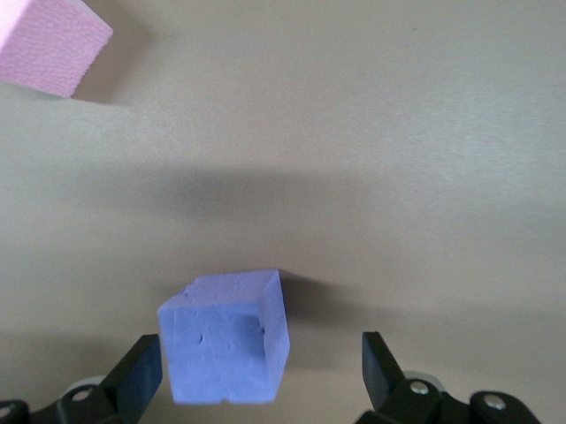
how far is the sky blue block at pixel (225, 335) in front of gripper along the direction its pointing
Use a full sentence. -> The approach-axis offset between the TCP and the sky blue block at pixel (225, 335) is 21 millimetres.
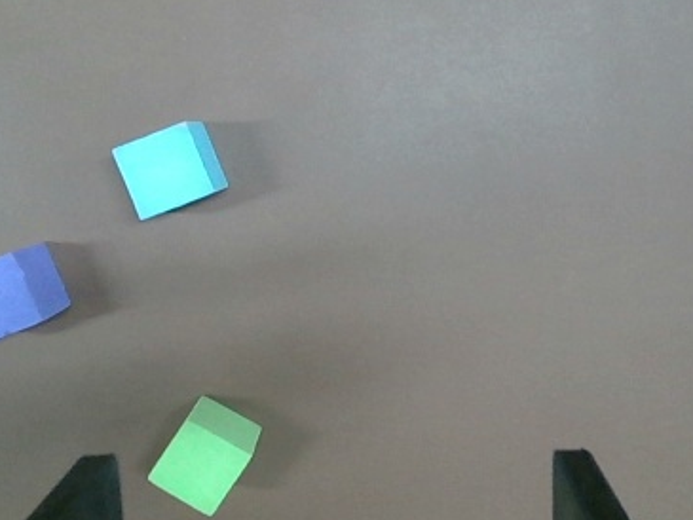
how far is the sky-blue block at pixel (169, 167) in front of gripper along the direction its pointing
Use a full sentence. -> The approach-axis offset between the TCP and the sky-blue block at pixel (169, 167) is 401 millimetres.
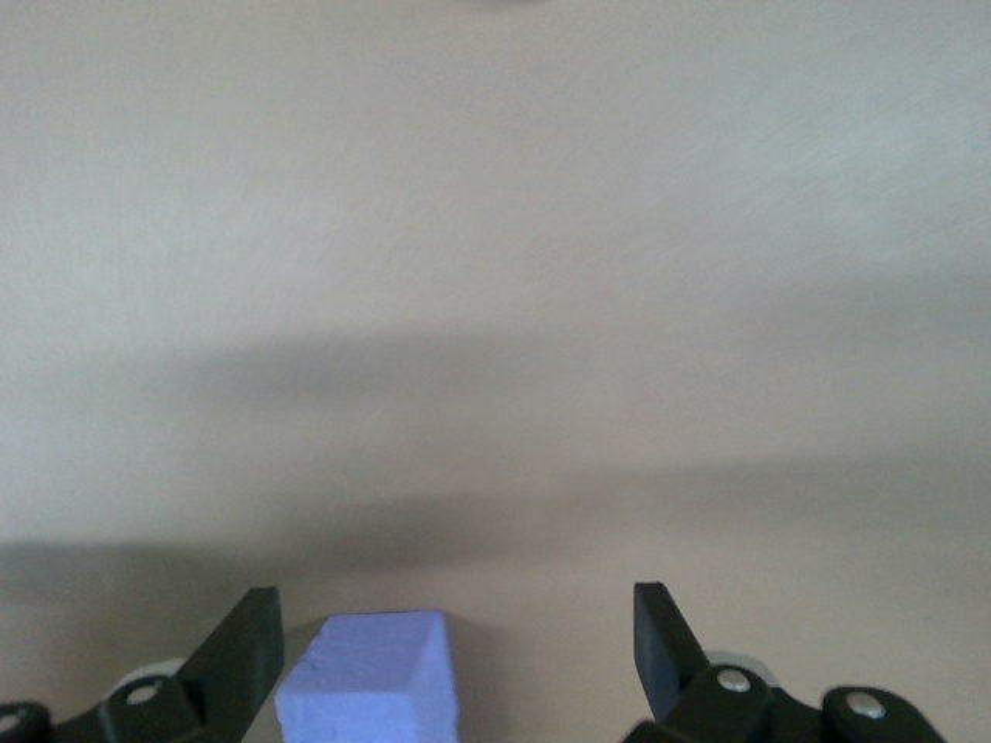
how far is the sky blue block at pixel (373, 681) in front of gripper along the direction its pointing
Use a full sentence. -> The approach-axis offset between the TCP and the sky blue block at pixel (373, 681) is 74 millimetres.
